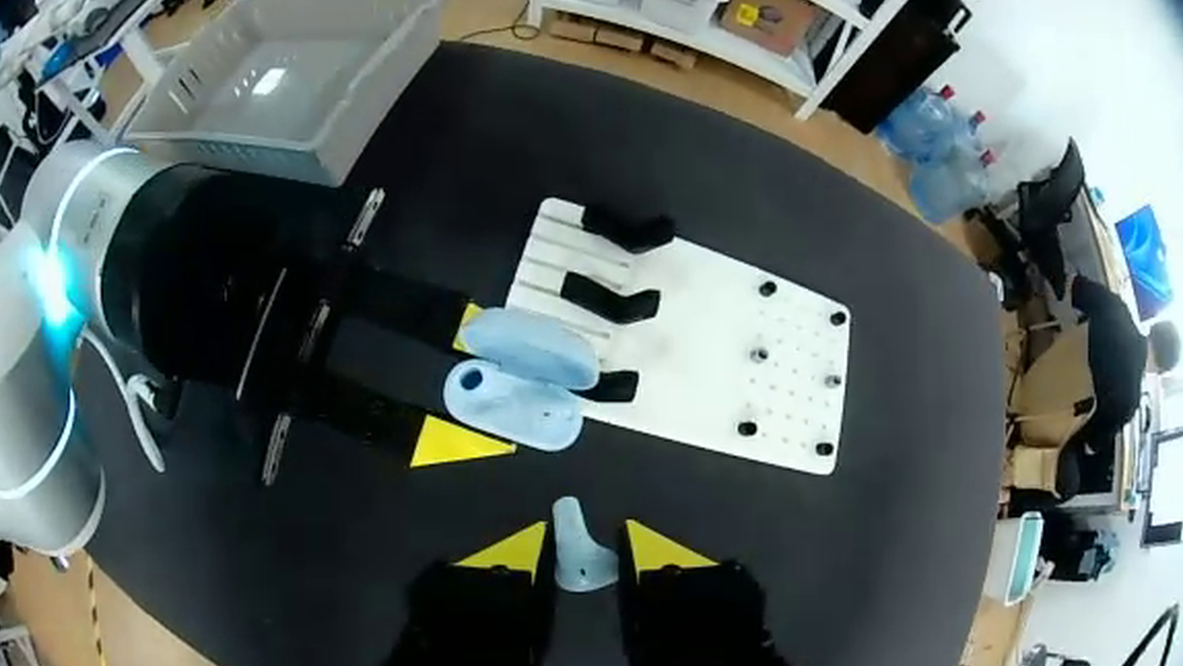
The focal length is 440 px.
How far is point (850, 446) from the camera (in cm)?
34.6
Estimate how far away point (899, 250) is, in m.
0.41
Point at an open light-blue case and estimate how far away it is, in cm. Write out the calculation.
Location: (514, 384)
Opposite edges: (503, 436), (541, 316)
Span in the image = sqrt((541 - 503)^2 + (436 - 316)^2) = 126 px
Actual span: about 4.3 cm
Distance from the camera = focal length * actual span / span in the image = 440 * 4.3 / 126 = 15.0 cm
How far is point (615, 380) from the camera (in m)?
0.28
